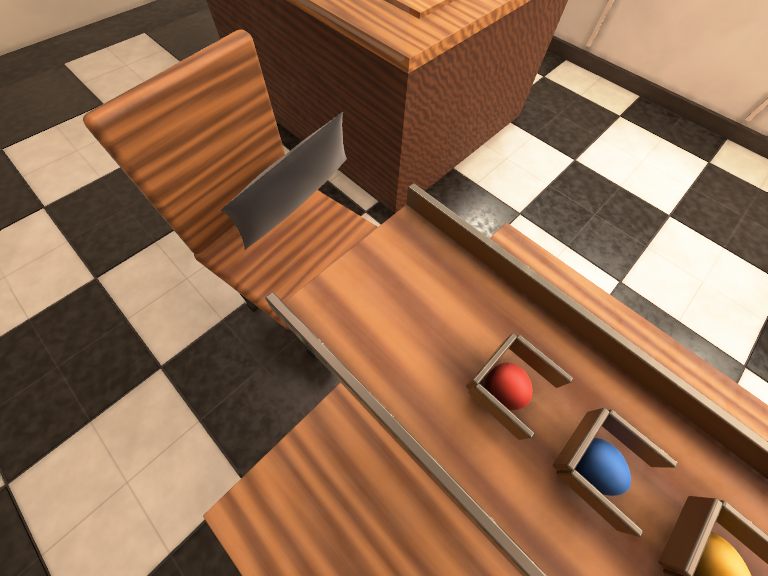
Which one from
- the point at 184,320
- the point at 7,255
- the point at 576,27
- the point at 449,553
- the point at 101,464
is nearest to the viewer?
the point at 449,553

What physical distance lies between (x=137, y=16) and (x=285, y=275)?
121.89 inches

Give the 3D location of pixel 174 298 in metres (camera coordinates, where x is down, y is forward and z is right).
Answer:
(0.049, 1.579, -0.972)

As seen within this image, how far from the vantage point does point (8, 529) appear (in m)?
1.166

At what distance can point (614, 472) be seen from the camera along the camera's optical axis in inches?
10.02

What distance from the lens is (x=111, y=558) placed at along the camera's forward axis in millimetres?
1138

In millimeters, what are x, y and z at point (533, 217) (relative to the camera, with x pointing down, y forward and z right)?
(-387, 1867, 820)

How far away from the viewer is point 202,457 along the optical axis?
128.4 centimetres

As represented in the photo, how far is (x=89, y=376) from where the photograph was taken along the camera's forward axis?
1407mm

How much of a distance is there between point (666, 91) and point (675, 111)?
0.150 metres

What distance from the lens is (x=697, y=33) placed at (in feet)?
6.683

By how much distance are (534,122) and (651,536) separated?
8.113ft

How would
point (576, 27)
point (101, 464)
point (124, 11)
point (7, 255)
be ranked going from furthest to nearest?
point (124, 11) > point (576, 27) > point (7, 255) > point (101, 464)

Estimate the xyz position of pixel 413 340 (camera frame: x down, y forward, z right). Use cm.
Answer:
(5.2, 33.7, 2.9)

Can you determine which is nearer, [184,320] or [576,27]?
[184,320]

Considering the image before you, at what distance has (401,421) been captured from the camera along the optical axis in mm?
302

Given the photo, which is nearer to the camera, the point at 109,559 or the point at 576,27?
the point at 109,559

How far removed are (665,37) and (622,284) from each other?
1.730m

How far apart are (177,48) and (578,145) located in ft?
9.484

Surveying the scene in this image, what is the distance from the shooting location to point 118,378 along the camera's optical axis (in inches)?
55.37

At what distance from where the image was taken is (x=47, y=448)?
1.281 m

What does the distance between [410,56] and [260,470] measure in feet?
4.004
